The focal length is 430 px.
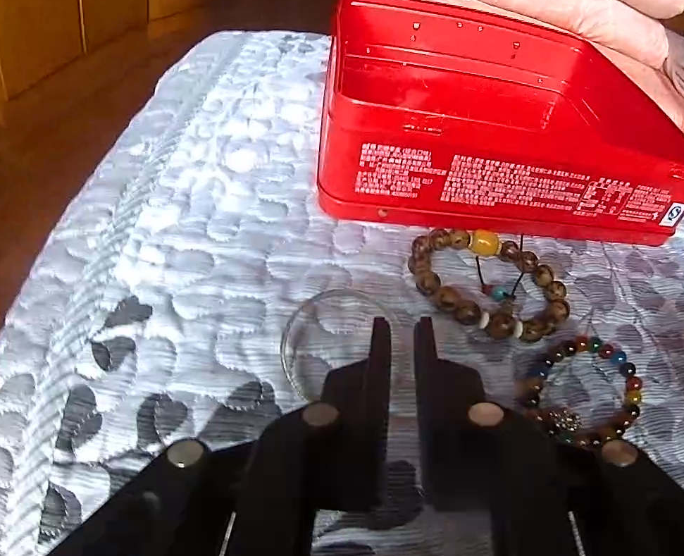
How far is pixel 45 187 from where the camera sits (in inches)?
36.20

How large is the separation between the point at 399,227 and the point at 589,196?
0.11 meters

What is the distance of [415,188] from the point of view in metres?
0.21

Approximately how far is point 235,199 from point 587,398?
202mm

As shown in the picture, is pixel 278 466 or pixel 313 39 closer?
pixel 278 466

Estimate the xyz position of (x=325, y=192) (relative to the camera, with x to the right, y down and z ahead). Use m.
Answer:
(-0.009, -0.043, 0.218)

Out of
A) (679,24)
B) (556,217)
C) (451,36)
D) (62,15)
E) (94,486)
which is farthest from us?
(679,24)

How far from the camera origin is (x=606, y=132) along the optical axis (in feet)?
1.02

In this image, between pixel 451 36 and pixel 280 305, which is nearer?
pixel 280 305

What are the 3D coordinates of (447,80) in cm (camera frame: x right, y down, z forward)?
(9.8, -18.7, 37.3)

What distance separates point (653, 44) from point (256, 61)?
0.95m

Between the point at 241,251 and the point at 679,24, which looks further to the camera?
the point at 679,24

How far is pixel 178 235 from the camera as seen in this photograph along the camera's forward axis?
0.20m

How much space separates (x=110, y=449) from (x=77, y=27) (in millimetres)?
1606

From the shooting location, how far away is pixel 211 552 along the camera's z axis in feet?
0.21

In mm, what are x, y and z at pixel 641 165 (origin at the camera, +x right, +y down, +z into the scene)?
(163, -59, 191)

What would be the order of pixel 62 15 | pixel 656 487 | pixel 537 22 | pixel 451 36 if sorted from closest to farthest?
pixel 656 487, pixel 451 36, pixel 537 22, pixel 62 15

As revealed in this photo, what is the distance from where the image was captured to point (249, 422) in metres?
0.15

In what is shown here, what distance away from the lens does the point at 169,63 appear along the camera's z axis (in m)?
1.37

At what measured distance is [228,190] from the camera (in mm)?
230

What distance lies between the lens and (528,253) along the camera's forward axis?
210 mm

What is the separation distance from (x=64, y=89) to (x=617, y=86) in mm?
1595

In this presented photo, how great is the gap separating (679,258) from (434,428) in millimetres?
272
